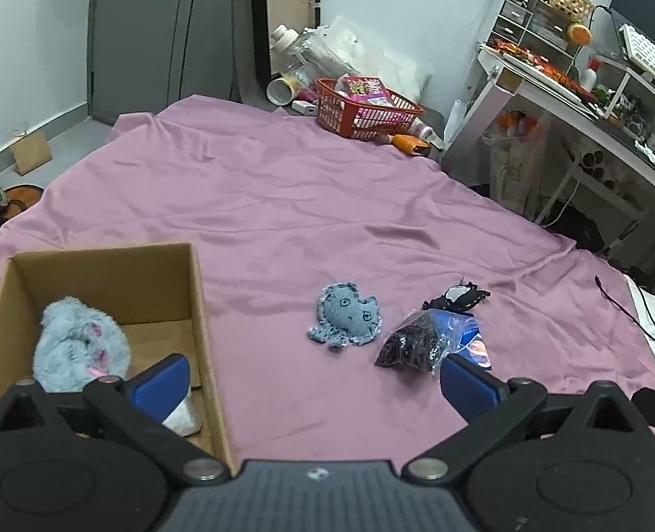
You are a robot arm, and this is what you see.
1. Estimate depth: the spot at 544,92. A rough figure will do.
approximately 52 cm
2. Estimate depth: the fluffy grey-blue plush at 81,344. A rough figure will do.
approximately 22 cm
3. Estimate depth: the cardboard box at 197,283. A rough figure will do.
approximately 25 cm
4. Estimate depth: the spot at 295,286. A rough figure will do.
approximately 39 cm
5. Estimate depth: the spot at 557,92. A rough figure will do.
approximately 54 cm
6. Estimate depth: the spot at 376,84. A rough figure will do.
approximately 77 cm
